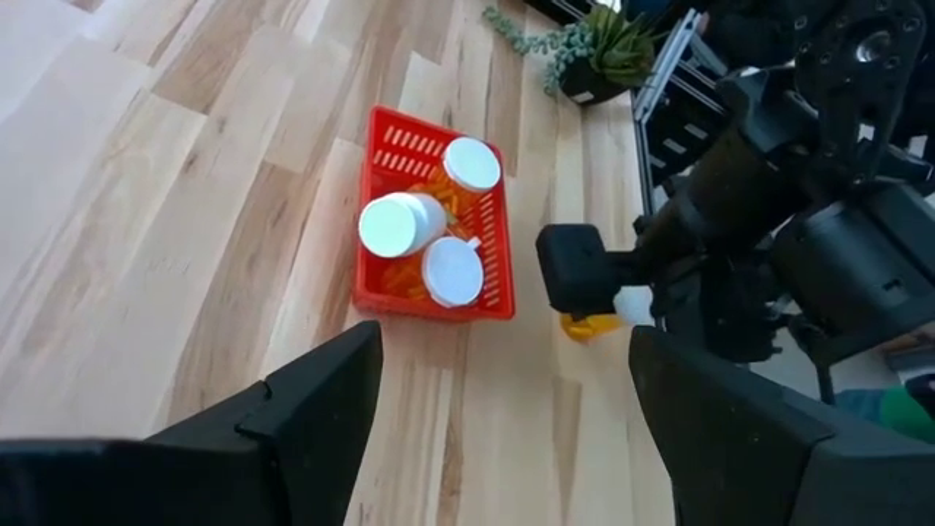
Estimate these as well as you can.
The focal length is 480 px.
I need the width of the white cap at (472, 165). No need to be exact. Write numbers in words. five centimetres
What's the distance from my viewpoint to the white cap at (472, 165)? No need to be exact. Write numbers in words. thirty-five centimetres
